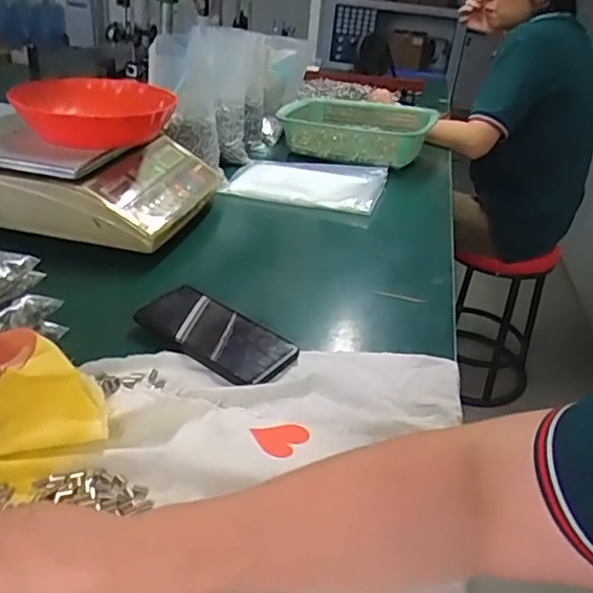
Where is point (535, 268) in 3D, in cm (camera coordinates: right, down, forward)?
(61.9, -7.3, 150.3)

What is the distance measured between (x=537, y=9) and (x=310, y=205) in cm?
73.9

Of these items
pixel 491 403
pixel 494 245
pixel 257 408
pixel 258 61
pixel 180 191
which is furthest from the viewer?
pixel 491 403

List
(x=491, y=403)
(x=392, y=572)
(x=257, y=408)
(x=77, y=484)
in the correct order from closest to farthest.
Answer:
(x=392, y=572) < (x=77, y=484) < (x=257, y=408) < (x=491, y=403)

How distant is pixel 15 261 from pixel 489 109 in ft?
3.289

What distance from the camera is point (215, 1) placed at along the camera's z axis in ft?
5.944

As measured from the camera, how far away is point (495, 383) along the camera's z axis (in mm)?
1652

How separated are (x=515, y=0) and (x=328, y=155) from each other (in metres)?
0.554

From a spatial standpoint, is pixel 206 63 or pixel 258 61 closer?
pixel 206 63

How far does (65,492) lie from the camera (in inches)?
15.93

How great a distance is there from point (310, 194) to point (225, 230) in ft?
0.499

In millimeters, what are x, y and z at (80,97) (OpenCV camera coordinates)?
(-313, -288, 842)

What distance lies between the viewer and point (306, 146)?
1146 millimetres

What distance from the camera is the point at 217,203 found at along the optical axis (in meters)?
0.941

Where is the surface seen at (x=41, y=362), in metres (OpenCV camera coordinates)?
(-0.195, 0.050, 0.444)

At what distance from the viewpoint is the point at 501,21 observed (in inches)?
52.89

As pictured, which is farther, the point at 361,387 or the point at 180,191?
the point at 180,191

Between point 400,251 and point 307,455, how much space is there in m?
0.464

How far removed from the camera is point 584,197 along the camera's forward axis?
5.105ft

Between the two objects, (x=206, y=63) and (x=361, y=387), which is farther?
(x=206, y=63)

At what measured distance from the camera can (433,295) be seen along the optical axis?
69.7 centimetres

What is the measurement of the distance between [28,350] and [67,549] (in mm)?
201

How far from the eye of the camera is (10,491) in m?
0.406
